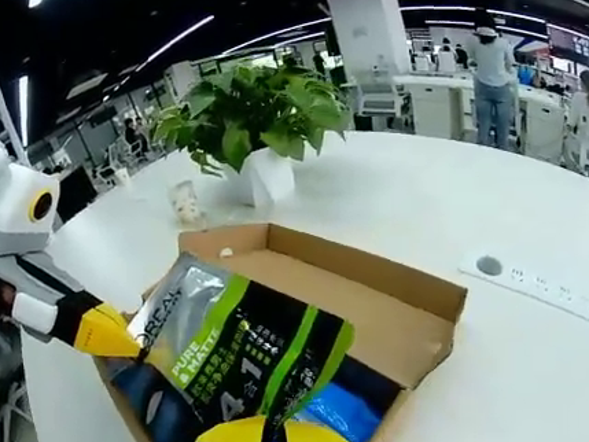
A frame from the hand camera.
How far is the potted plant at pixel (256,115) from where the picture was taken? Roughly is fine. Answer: 51cm.
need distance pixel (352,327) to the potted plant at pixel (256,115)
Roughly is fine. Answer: 48cm.
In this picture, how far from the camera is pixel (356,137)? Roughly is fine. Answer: 95cm.
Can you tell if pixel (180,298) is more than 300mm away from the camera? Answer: No.
